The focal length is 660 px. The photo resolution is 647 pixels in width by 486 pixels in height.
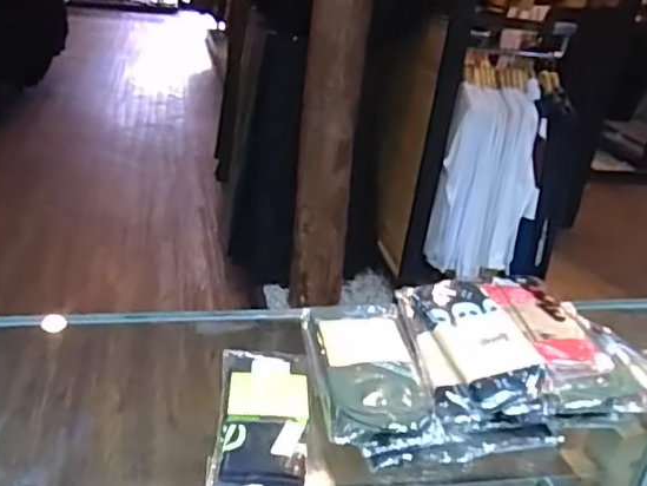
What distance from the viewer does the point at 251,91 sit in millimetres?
2837

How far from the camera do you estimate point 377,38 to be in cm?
270.2

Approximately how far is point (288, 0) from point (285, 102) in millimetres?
396

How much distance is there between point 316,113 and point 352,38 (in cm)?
30.3

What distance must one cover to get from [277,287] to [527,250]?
1.053 m

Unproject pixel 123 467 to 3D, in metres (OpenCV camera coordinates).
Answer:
(-0.689, 0.772, 2.243)

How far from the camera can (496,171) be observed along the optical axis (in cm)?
258.4

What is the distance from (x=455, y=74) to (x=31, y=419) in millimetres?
1956

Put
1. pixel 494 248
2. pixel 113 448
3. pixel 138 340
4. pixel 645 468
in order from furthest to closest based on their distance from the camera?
pixel 494 248 → pixel 138 340 → pixel 113 448 → pixel 645 468

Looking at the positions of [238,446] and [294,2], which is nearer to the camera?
[238,446]

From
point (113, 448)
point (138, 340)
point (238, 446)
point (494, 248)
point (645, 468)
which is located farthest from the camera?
point (494, 248)

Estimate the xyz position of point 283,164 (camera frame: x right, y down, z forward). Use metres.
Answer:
(-0.167, -0.325, 2.739)

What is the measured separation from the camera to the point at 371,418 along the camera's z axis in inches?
24.74

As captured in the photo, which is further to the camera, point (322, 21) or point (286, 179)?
point (286, 179)

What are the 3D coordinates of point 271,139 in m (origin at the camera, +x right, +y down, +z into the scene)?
(-0.216, -0.429, 2.745)

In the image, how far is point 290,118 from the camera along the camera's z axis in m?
2.690

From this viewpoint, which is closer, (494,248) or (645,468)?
(645,468)

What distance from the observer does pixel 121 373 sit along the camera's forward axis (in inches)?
95.76

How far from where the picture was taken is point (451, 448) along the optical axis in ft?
2.144

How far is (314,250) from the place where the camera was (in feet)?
8.883

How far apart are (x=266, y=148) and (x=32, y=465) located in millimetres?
1486

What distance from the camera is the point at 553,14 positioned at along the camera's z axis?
100.86 inches

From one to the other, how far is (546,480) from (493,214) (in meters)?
1.711
